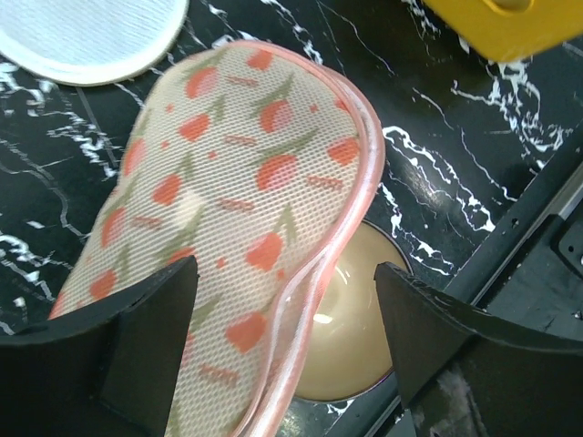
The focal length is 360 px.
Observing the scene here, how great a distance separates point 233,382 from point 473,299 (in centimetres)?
25.9

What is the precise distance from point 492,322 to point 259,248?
0.452 feet

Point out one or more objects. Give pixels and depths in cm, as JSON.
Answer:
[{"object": "bag", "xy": [237, 164], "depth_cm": 22.6}]

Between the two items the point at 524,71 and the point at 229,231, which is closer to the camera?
the point at 229,231

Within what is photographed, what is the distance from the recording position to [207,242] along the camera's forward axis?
20.9 centimetres

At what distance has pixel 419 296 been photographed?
0.351ft

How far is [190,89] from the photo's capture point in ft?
0.840

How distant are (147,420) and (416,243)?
27.3 cm

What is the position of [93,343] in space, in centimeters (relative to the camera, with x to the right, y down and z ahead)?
(-4.2, 2.6, 7.4)

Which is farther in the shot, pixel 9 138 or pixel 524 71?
pixel 524 71

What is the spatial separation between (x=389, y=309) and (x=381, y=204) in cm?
19.3

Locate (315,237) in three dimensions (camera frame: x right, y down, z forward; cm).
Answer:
(1.3, 0.9, 20.7)

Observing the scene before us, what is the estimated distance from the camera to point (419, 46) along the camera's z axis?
0.328 meters

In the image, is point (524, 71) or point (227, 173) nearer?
point (227, 173)

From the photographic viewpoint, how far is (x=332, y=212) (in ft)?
0.690

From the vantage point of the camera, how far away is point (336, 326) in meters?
0.293

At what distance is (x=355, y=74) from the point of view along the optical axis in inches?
12.45

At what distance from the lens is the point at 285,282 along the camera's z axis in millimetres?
197
